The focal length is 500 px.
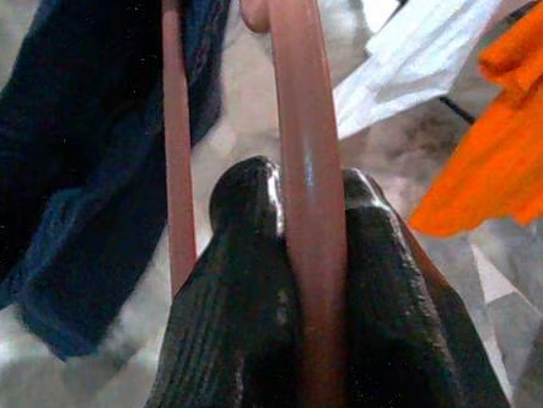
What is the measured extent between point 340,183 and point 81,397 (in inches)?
29.90

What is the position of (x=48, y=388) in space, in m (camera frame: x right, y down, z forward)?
(-0.315, 0.260, 0.710)

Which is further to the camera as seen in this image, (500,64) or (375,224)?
(500,64)

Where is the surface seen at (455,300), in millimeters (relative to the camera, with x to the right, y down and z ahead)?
(23, 12, 64)

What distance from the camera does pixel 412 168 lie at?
1165mm

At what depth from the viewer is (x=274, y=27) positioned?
0.259 feet

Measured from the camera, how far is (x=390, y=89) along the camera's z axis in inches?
32.24

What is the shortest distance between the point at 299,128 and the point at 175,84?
0.225ft

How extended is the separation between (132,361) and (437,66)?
65.4 cm

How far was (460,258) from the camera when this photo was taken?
1048 millimetres

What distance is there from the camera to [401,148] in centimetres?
119.4

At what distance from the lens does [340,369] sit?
64 mm

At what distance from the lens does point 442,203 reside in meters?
0.914

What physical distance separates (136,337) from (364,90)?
1.787ft

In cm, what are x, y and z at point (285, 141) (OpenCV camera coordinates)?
(0.2, -0.9, 7.2)

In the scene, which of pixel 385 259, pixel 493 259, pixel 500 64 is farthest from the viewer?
pixel 493 259

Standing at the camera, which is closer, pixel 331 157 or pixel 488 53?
pixel 331 157

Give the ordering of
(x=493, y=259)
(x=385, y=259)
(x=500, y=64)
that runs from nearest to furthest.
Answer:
(x=385, y=259) → (x=500, y=64) → (x=493, y=259)

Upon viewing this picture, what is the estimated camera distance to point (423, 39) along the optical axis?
0.741m

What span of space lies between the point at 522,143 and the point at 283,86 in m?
0.788

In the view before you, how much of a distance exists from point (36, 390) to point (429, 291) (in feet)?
2.533

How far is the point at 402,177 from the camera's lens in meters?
1.139

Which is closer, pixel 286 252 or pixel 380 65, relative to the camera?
pixel 286 252
